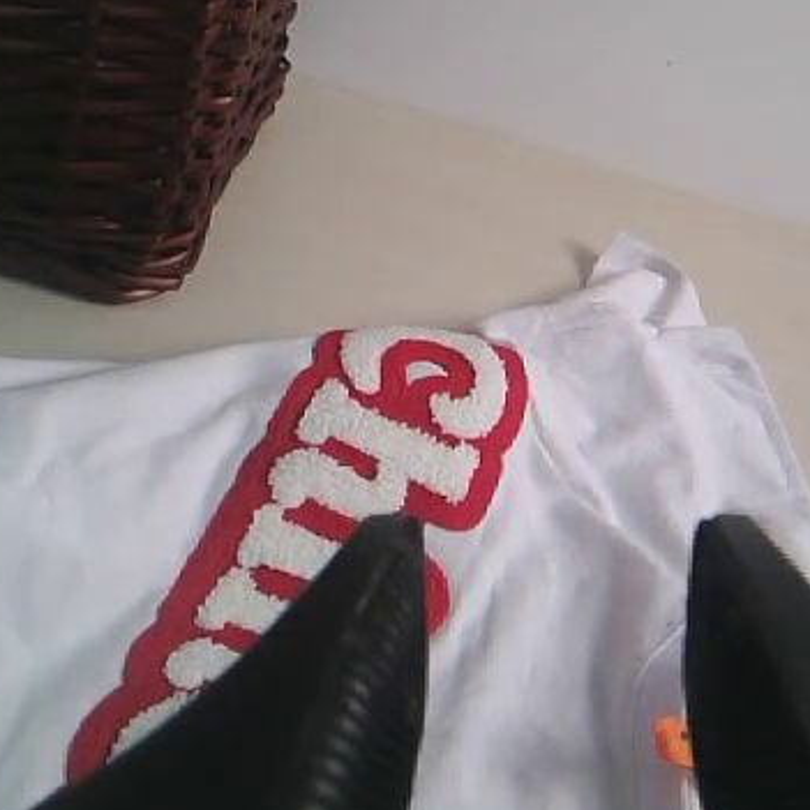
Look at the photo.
For the next grasp on the white T-shirt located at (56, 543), shift left or shift right?
left

